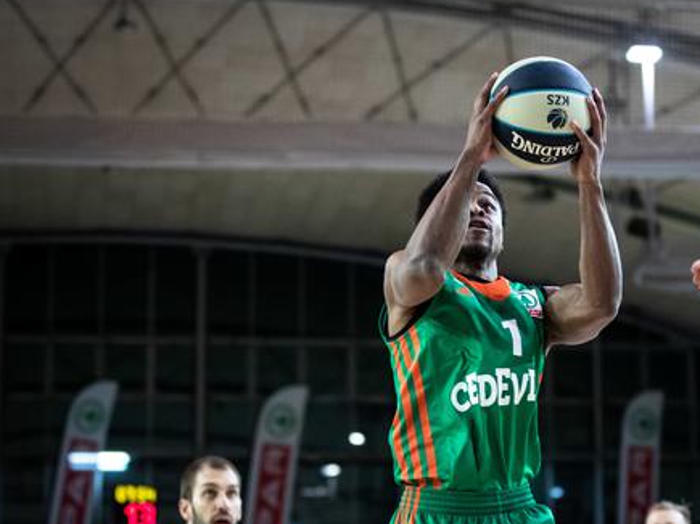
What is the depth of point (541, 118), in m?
4.074
